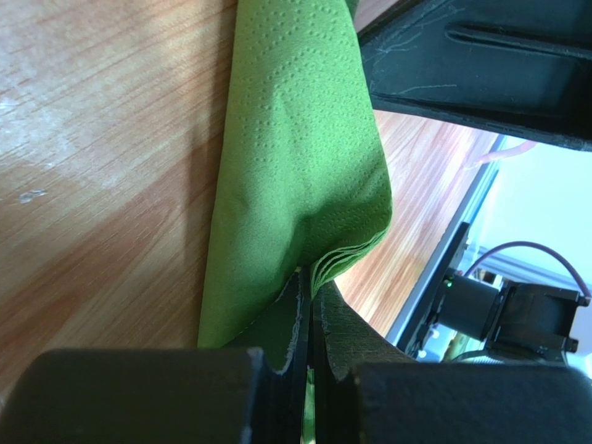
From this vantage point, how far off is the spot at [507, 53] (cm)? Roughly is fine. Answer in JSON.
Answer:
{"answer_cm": 11}
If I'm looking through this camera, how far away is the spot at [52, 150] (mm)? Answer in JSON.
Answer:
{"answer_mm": 70}
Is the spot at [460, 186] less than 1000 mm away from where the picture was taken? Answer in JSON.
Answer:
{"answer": true}
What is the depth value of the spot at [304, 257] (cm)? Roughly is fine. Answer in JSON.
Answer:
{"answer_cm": 13}
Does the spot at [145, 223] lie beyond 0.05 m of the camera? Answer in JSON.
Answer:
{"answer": true}
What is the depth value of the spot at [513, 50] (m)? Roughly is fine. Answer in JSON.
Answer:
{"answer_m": 0.11}
